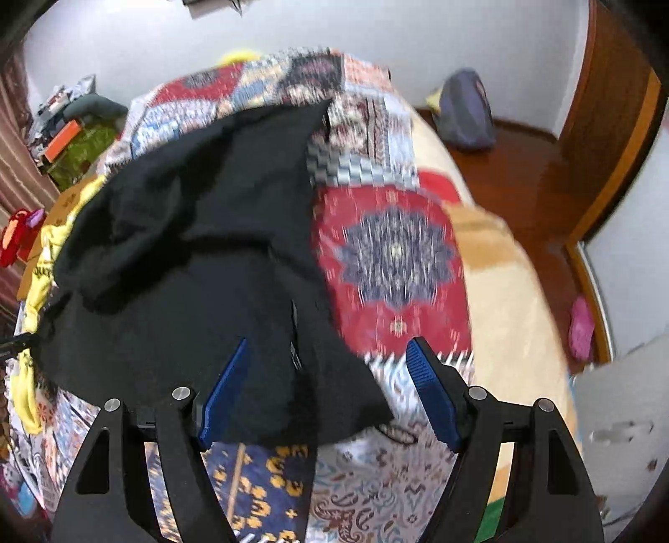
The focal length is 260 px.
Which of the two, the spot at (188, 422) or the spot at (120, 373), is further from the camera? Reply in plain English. It would be the spot at (120, 373).
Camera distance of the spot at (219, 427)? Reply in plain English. Its depth is about 6.7 centimetres.
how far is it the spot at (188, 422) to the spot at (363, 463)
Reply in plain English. Roughly 14.4 centimetres.
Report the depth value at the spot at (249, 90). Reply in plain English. That's 48.0 centimetres.
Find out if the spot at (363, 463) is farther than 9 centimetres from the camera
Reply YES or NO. YES.
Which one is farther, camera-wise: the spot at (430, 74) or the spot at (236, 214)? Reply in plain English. the spot at (430, 74)
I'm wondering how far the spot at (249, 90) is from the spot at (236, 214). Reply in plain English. ~45.9 centimetres
